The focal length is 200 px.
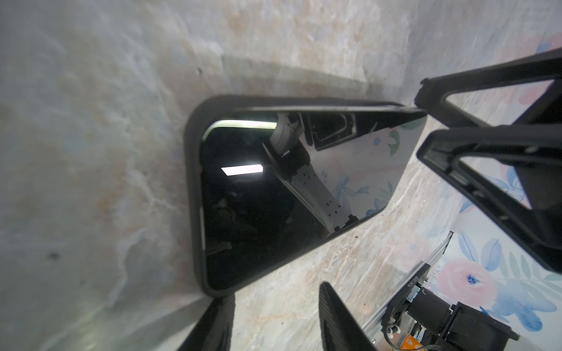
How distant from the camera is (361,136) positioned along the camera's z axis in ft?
0.316

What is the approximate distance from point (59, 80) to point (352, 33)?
0.102 m

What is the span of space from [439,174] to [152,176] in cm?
12.5

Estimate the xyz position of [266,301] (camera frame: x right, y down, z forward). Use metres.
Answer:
(-0.006, 0.068, 0.118)

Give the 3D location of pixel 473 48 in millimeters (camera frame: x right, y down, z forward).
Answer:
(184, -115, 184)

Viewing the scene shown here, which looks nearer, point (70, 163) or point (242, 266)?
point (70, 163)

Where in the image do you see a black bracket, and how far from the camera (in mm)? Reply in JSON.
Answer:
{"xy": [414, 281], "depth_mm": 413}

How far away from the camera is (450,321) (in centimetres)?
34.9

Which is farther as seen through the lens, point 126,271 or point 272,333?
point 272,333

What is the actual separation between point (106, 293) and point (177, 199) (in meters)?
0.035

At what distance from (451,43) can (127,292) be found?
0.247 m

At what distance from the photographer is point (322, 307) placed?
0.282ft

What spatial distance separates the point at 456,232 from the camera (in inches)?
22.91

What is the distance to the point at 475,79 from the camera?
0.339ft

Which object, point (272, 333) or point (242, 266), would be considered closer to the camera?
point (242, 266)

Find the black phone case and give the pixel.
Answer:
[195,182]

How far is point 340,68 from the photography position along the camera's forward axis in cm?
9.1

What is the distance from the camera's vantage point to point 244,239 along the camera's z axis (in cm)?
7.5

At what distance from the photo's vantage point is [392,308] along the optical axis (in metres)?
0.358
